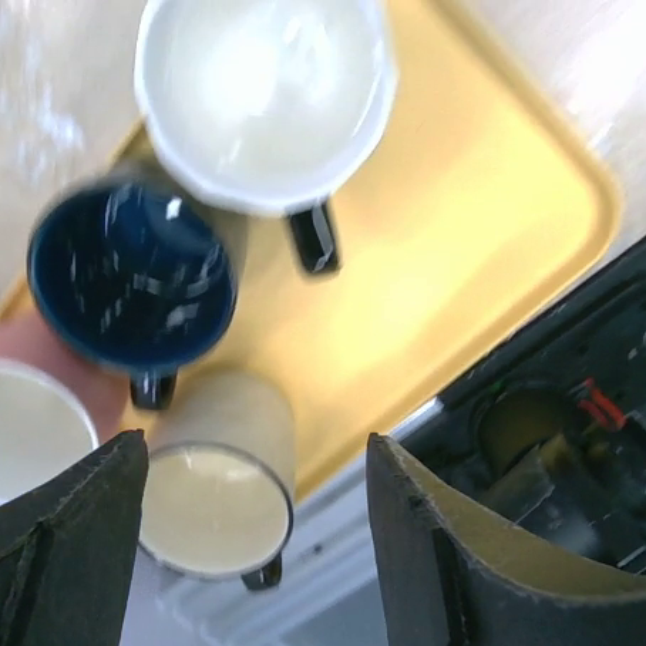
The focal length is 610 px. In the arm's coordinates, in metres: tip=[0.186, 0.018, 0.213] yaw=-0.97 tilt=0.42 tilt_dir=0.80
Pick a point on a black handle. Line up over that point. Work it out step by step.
Black handle: pixel (315, 238)
Spot straight below the gripper: (304, 235)
Gap right in the image ≈ 0.009 m
Gap up in the image ≈ 0.024 m
Image right, in the arm's axes = (cos(yaw), sin(yaw)) = (cos(-0.97), sin(-0.97)) = (0.565, -0.825)
Image up, in the arm's axes = (-sin(yaw), cos(yaw)) = (0.825, 0.565)
Move = gap right · image right + gap up · image up = 0.009 · (0.565, -0.825) + 0.024 · (0.825, 0.565) = (0.025, 0.006) m
Goal = tip + move = (0.186, 0.018) + (0.025, 0.006) = (0.211, 0.024) m
Distance to move = √(0.025² + 0.006²) = 0.026 m
Lined up before moving (within 0.02 m)? 0.026 ≥ 0.02, so no
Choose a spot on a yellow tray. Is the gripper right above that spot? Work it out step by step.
Yellow tray: pixel (477, 207)
Spot straight below the gripper: (304, 235)
Gap right in the image ≈ 0.092 m
Gap up in the image ≈ 0.017 m
Image right, in the arm's axes = (cos(yaw), sin(yaw)) = (cos(-0.97), sin(-0.97)) = (0.565, -0.825)
Image up, in the arm's axes = (-sin(yaw), cos(yaw)) = (0.825, 0.565)
Move = gap right · image right + gap up · image up = 0.092 · (0.565, -0.825) + 0.017 · (0.825, 0.565) = (0.066, -0.066) m
Goal = tip + move = (0.186, 0.018) + (0.066, -0.066) = (0.252, -0.048) m
Distance to move = √(0.066² + (-0.066)²) = 0.093 m
Lined up (within 0.02 m)? 0.093 ≥ 0.02, so no
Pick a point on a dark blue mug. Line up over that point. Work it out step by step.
Dark blue mug: pixel (130, 259)
Spot straight below the gripper: (304, 235)
Gap right in the image ≈ -0.093 m
Gap up in the image ≈ -0.012 m
Image right, in the arm's axes = (cos(yaw), sin(yaw)) = (cos(-0.97), sin(-0.97)) = (0.565, -0.825)
Image up, in the arm's axes = (-sin(yaw), cos(yaw)) = (0.825, 0.565)
Move = gap right · image right + gap up · image up = -0.093 · (0.565, -0.825) + (-0.012) · (0.825, 0.565) = (-0.062, 0.070) m
Goal = tip + move = (0.186, 0.018) + (-0.062, 0.070) = (0.124, 0.088) m
Distance to move = √((-0.062)² + 0.070²) = 0.094 m
Lined up before moving (within 0.02 m)? 0.094 ≥ 0.02, so no
